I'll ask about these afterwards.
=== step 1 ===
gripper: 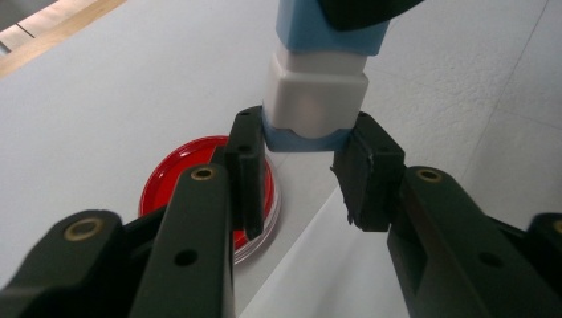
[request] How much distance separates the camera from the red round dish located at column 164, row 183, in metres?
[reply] 0.167 m
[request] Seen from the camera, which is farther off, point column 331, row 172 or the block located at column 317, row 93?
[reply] point column 331, row 172
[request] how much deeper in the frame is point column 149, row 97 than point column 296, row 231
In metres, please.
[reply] 0.080 m
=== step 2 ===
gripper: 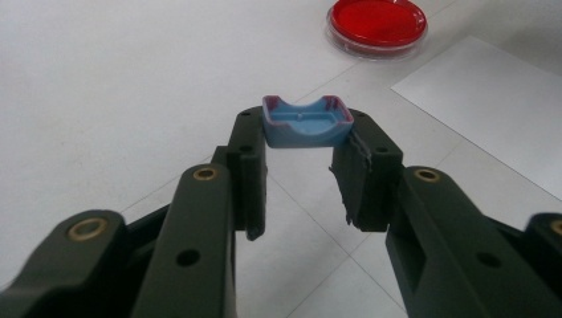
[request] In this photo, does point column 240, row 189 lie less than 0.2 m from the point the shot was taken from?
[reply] yes
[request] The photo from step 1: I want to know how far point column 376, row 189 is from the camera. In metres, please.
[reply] 0.083 m
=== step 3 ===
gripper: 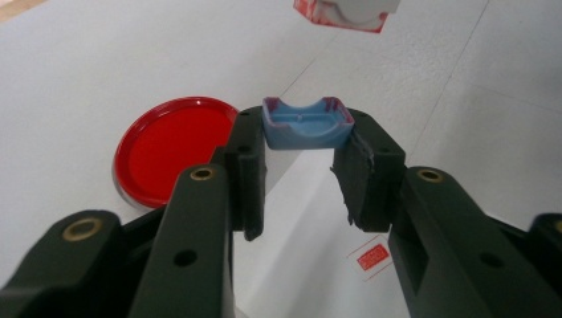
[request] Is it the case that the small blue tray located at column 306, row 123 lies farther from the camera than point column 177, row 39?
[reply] no
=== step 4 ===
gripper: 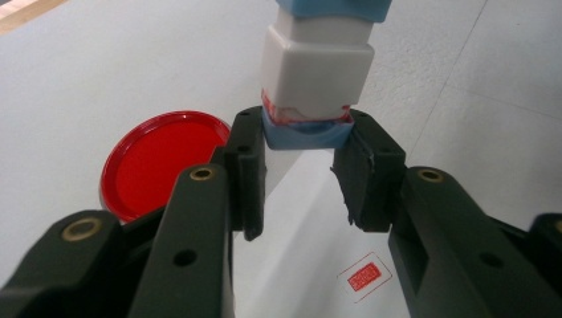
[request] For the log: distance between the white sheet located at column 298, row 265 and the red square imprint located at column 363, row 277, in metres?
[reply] 0.030 m
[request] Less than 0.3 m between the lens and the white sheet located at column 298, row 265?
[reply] yes
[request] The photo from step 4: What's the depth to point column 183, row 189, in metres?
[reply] 0.068 m
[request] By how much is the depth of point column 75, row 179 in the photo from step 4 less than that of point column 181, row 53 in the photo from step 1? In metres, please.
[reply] 0.086 m
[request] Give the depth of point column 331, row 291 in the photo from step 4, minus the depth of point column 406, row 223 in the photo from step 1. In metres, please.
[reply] 0.051 m
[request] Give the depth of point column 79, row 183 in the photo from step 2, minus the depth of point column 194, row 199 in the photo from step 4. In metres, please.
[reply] 0.093 m
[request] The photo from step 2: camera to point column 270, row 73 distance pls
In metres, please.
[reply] 0.214 m
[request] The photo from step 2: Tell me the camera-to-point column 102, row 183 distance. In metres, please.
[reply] 0.159 m
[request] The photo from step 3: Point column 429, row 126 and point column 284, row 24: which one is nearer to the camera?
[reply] point column 429, row 126
